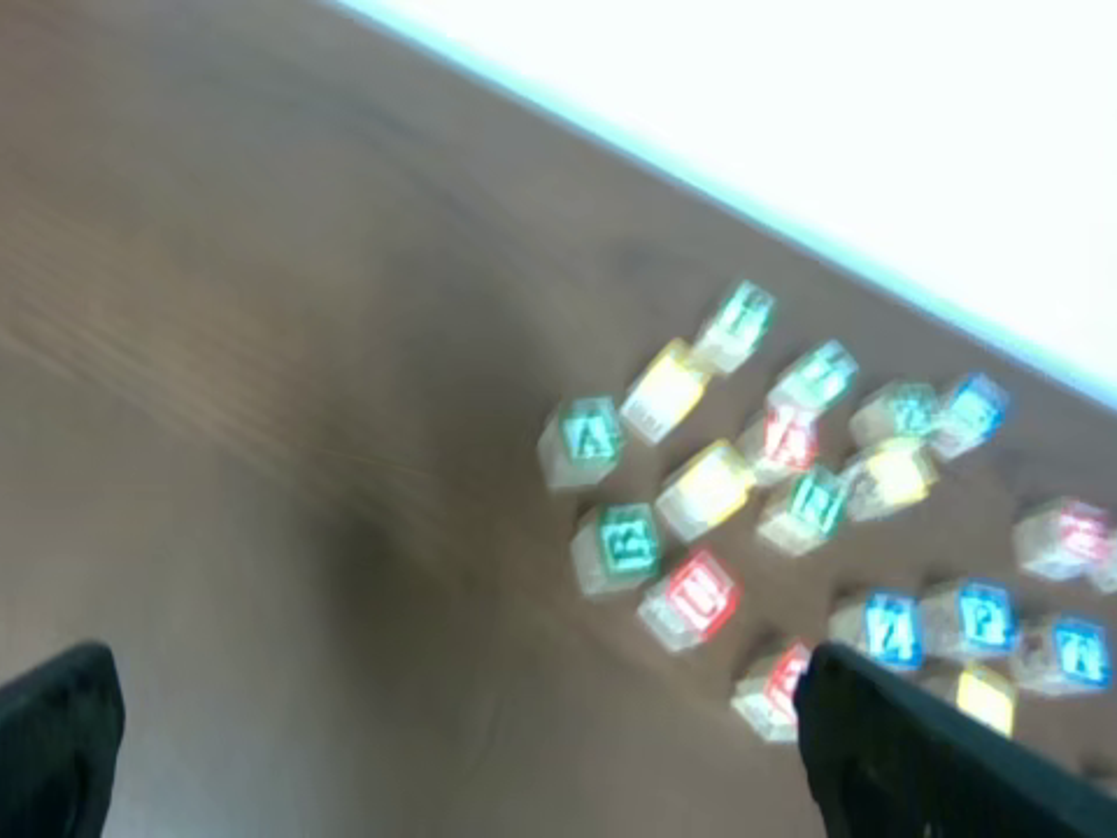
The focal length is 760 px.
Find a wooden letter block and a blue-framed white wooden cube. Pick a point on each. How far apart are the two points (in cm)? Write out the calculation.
Wooden letter block: pixel (687, 608), depth: about 36.8 cm
Blue-framed white wooden cube: pixel (976, 403), depth: about 47.9 cm
Offset in the image plane: about 24.3 cm
Depth offset = 47.9 - 36.8 = 11.1 cm
Total distance = sqrt(offset in the image plane^2 + depth offset^2) = sqrt(24.3^2 + 11.1^2) = 26.7 cm
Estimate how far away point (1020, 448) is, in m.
0.51
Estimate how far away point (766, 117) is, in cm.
49.7
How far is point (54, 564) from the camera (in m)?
0.34
